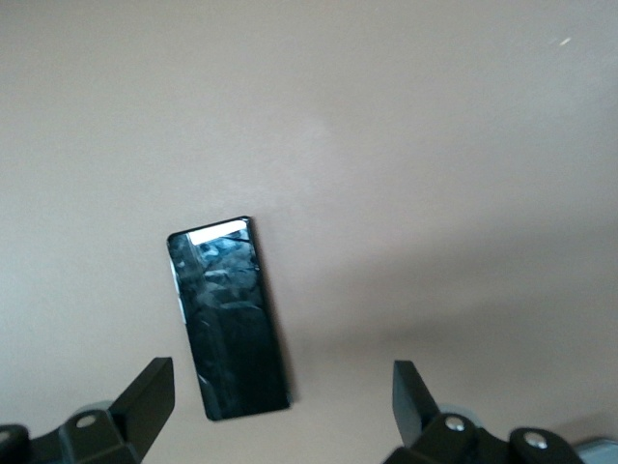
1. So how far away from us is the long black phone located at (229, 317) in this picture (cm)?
30.2 centimetres
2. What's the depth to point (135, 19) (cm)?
31.3 centimetres
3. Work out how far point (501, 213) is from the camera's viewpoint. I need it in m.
0.290 metres
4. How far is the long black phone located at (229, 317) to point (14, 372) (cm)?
20.8 centimetres
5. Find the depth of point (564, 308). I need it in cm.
28.8 centimetres
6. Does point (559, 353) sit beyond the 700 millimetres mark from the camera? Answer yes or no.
no
